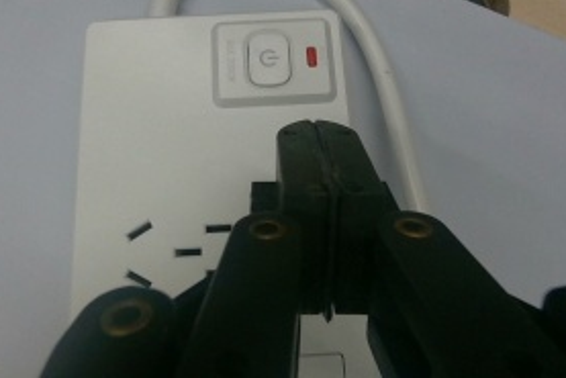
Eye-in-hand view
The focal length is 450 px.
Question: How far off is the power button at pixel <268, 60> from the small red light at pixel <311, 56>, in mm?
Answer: About 14mm.

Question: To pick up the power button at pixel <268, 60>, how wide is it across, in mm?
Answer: About 14mm.

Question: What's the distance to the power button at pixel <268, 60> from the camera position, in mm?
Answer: About 143mm.

